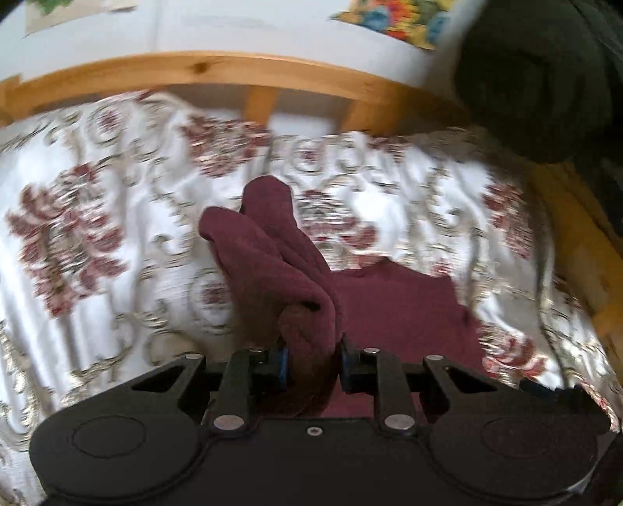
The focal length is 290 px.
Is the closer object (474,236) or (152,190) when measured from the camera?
(152,190)

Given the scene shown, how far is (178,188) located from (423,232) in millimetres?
358

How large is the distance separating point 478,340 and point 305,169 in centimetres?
35.1

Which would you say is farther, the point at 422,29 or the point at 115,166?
the point at 422,29

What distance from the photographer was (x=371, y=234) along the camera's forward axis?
1.241 feet

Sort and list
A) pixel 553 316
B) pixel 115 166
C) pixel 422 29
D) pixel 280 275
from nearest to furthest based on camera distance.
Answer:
pixel 280 275 < pixel 115 166 < pixel 553 316 < pixel 422 29

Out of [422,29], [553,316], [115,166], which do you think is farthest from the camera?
[422,29]

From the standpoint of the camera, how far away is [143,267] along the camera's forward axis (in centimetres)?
29.6

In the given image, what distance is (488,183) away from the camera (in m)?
0.42

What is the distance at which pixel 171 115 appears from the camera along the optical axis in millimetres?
367

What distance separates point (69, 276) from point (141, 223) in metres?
0.12

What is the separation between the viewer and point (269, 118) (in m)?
0.45

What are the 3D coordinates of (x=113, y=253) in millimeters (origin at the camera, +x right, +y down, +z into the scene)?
(-236, -19, 284)

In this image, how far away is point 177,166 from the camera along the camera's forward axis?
373 mm

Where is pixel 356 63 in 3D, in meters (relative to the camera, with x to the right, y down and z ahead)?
(0.077, -0.391, 0.449)

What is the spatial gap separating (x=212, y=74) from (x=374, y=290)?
0.40 m

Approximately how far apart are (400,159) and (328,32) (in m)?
0.27

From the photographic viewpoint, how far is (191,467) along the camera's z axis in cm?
4.4

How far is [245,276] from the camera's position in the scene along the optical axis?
0.522ft

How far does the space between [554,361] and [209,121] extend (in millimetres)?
648

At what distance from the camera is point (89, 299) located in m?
0.25

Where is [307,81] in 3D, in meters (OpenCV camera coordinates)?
(-0.013, -0.309, 0.409)
